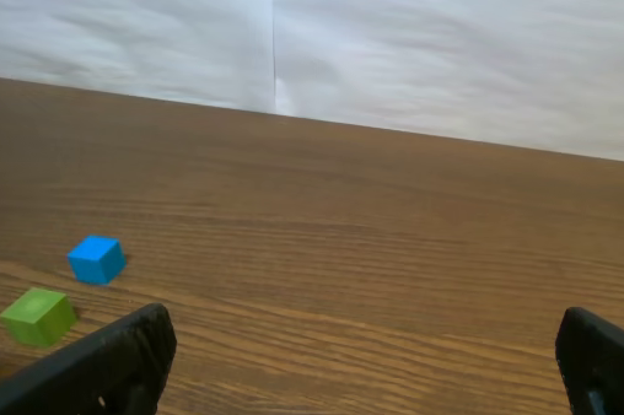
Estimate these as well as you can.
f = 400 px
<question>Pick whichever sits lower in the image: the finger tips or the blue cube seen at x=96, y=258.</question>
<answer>the finger tips</answer>
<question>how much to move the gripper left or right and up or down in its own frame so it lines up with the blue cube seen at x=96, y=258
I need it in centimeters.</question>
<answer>left 21.2 and down 11.2</answer>
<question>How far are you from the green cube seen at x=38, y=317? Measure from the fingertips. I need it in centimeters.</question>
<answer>26.6</answer>
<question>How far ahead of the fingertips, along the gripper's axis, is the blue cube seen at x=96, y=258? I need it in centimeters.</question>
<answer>17.7</answer>
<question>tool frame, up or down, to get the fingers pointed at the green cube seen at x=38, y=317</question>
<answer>down</answer>
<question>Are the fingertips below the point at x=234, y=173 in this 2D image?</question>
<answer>yes</answer>
